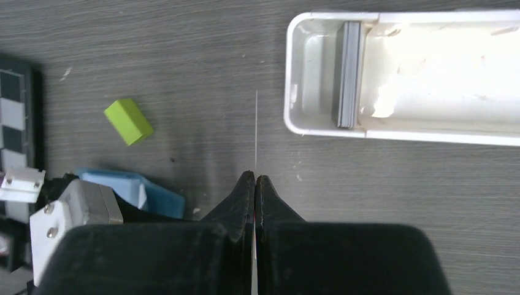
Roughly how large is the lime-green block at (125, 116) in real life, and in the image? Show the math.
Real size ~ 5.3 cm
Edges: (115, 101), (142, 139)
Apparent size = sqrt((142 - 115)**2 + (139 - 101)**2) = 47 px
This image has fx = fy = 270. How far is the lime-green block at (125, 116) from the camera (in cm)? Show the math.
Depth = focal length * real size / apparent size = 270 * 5.3 / 47 = 30.4 cm
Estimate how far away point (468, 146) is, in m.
0.270
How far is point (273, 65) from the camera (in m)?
0.286
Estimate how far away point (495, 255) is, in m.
0.290
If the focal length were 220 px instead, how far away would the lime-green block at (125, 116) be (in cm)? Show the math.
Depth = focal length * real size / apparent size = 220 * 5.3 / 47 = 24.8 cm
